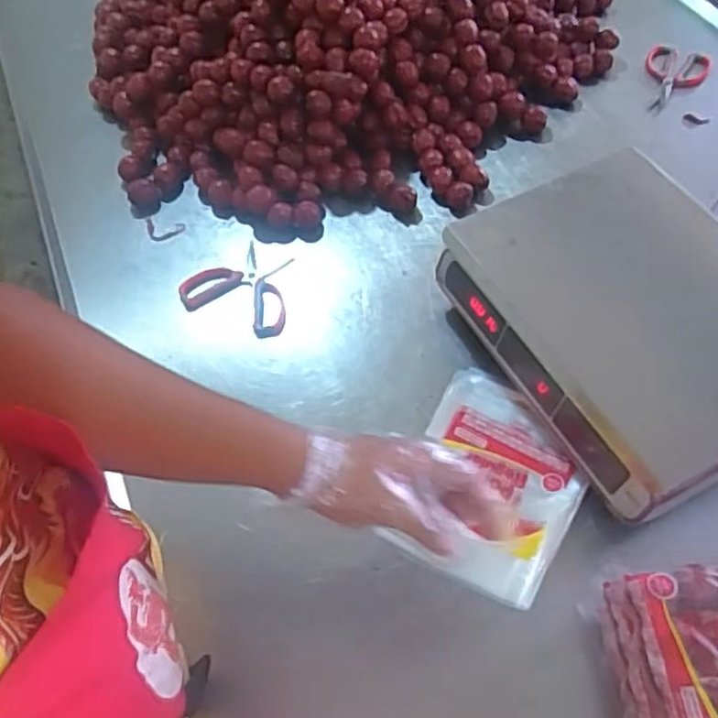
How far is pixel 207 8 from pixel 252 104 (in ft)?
0.662

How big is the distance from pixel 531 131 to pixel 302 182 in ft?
1.093

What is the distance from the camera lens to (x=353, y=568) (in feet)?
2.182

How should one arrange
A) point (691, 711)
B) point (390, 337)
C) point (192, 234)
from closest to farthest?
point (691, 711) → point (390, 337) → point (192, 234)

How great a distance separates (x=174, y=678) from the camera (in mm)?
448

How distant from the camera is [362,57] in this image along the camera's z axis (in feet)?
3.042

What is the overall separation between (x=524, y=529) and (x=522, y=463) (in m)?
0.068

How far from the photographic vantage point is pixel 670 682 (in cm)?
50.4

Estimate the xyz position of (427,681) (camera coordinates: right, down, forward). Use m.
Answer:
(0.063, 0.300, 0.644)

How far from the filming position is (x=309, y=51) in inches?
36.46

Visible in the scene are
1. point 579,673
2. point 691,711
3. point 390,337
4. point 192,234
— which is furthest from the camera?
point 192,234

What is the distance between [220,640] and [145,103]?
0.749 meters

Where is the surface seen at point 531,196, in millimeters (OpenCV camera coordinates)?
(193, -182, 776)

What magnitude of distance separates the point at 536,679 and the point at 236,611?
28.3 cm

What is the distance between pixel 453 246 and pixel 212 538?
0.392 metres

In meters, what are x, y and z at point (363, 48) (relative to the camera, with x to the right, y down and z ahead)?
(0.006, -0.415, 0.926)

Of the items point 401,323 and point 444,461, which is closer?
point 444,461

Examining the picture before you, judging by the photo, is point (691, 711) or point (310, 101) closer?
point (691, 711)

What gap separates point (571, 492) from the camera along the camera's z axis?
2.208ft

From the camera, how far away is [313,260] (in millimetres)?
889

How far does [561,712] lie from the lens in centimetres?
61.1

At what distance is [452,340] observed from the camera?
0.795m

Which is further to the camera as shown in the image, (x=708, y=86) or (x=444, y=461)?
(x=708, y=86)
